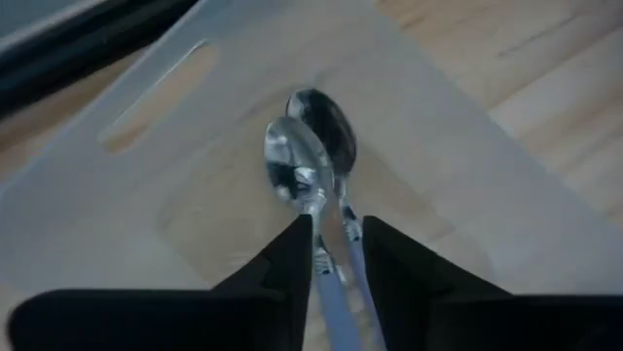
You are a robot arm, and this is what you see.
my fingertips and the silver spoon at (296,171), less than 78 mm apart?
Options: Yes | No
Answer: Yes
